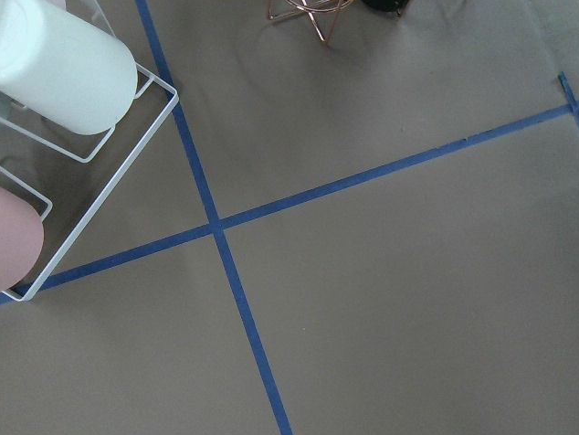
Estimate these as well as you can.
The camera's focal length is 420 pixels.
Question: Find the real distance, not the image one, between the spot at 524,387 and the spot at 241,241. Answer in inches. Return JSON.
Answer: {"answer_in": 12}

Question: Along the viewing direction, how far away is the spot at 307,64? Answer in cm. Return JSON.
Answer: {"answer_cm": 43}

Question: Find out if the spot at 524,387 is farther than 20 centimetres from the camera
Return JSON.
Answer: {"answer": true}

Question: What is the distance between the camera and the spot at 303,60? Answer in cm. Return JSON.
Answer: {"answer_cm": 43}

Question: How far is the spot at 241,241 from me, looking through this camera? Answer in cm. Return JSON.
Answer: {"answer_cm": 40}

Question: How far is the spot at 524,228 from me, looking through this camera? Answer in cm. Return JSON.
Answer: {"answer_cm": 43}

